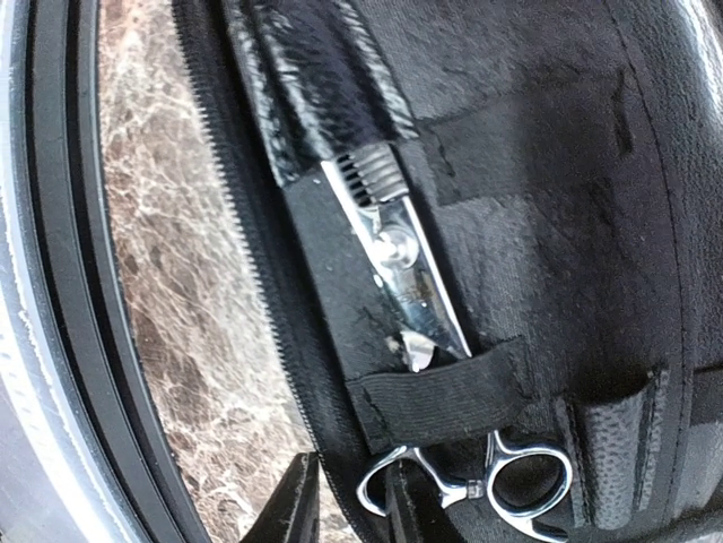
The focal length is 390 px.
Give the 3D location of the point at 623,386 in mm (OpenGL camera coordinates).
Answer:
(63, -26, -71)

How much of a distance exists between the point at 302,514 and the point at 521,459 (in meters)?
0.06

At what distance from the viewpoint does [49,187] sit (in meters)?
0.11

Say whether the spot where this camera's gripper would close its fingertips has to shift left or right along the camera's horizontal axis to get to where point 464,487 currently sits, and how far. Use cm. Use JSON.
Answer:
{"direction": "right", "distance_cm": 2.9}

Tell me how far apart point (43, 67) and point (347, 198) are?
0.13m

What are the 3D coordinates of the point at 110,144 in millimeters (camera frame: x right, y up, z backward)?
(-72, 38, -96)

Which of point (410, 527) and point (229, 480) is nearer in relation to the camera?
point (410, 527)

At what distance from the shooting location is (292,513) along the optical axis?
6.5 centimetres

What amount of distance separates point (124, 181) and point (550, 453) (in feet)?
0.45

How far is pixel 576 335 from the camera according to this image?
0.07 meters

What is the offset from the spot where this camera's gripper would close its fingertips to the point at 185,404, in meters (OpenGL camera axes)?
(-0.055, 0.009, -0.021)

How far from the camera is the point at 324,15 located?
0.216 feet

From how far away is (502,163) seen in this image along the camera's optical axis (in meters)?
0.06

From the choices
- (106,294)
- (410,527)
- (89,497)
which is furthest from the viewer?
(89,497)

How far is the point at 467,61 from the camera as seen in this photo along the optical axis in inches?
2.56

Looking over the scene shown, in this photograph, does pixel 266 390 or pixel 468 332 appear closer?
pixel 468 332

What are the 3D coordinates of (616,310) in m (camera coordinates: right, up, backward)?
(0.057, -0.008, -0.070)

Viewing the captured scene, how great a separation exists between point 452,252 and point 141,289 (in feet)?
0.29

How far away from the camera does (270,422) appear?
0.352ft

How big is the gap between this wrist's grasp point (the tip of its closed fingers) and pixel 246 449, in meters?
0.04

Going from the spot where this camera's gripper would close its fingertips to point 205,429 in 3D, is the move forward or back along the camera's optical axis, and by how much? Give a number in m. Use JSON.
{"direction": "forward", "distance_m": 0.022}

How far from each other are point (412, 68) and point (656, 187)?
0.06 metres

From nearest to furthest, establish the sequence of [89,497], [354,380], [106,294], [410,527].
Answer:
[410,527] → [354,380] → [106,294] → [89,497]

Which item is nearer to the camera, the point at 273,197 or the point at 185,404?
the point at 273,197

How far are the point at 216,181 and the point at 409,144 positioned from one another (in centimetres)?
4.9

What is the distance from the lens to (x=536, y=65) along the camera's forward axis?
0.06m

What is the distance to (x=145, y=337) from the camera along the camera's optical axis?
4.37 inches
